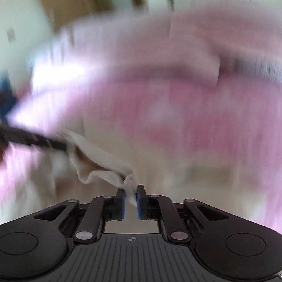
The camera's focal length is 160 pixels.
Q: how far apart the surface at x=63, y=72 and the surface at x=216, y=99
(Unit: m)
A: 0.535 m.
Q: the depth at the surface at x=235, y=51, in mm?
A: 271 mm.
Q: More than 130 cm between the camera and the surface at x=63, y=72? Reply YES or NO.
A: NO.
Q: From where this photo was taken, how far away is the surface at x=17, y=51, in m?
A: 1.183 m.
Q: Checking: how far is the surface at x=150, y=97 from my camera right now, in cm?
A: 35.6 cm.
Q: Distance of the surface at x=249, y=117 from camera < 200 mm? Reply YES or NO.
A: NO.
